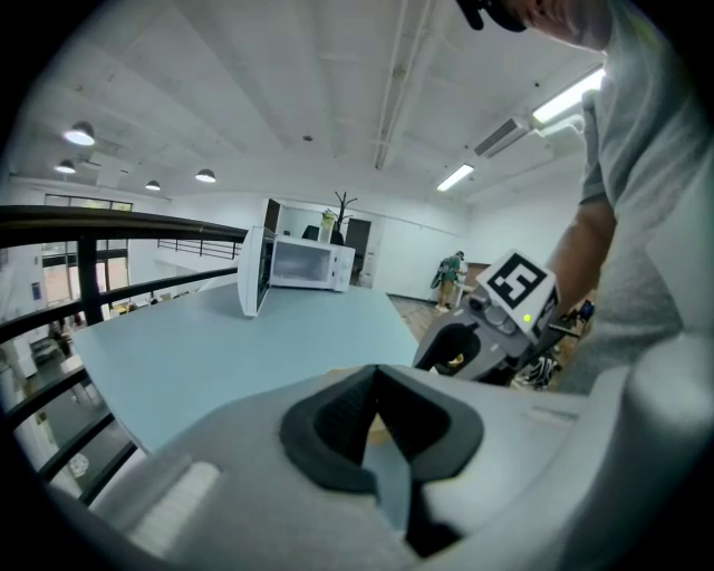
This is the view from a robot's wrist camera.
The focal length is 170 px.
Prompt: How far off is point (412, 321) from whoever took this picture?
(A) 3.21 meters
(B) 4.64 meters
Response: A

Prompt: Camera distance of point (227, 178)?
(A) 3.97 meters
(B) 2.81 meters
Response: A

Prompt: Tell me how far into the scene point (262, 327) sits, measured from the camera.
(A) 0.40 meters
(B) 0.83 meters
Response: A

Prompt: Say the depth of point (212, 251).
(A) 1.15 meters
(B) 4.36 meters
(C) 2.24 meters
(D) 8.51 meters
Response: B

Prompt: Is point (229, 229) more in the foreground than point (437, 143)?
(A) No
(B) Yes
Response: B

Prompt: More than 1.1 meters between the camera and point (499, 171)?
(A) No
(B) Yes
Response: B

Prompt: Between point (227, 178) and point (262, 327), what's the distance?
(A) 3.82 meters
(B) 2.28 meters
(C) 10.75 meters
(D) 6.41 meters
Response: D

